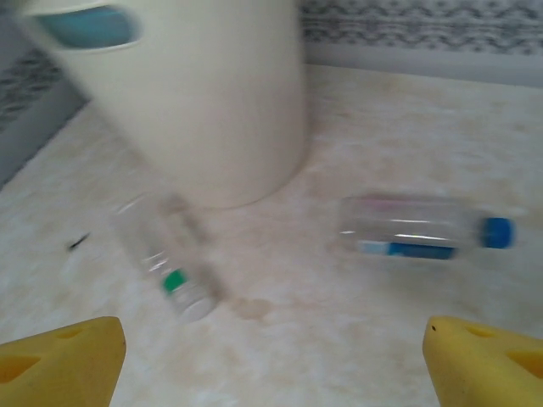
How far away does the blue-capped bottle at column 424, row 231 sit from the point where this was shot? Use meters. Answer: ~0.372 m
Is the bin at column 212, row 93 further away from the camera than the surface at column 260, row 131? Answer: no
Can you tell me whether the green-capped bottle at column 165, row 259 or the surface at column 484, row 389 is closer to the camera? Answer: the surface at column 484, row 389
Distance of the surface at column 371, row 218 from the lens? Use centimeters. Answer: ~39.5 cm
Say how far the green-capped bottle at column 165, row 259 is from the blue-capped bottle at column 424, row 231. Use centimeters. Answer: ~28.8 cm
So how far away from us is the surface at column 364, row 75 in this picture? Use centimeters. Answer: ~54.0 cm
